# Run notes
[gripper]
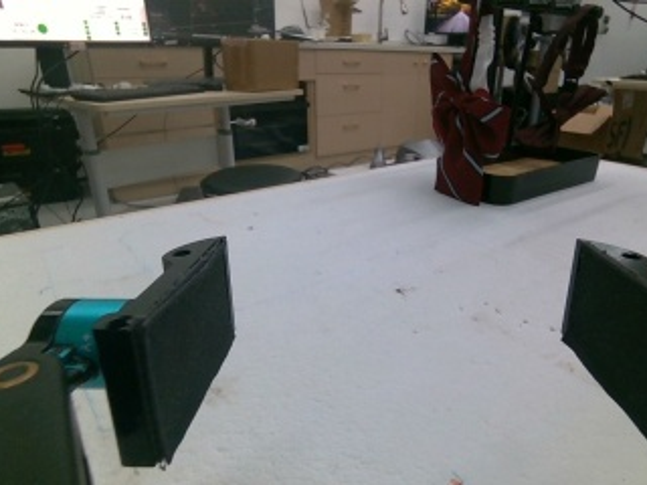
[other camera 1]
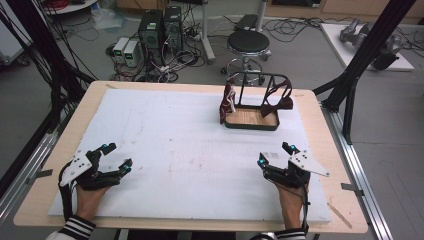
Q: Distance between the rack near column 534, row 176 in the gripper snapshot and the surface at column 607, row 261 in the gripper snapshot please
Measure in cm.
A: About 38 centimeters.
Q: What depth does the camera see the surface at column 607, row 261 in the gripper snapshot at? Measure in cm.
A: About 8 centimeters.
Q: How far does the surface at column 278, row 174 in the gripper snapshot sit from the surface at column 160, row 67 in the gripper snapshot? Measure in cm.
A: About 140 centimeters.
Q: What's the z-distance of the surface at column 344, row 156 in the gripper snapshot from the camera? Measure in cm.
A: About 316 centimeters.
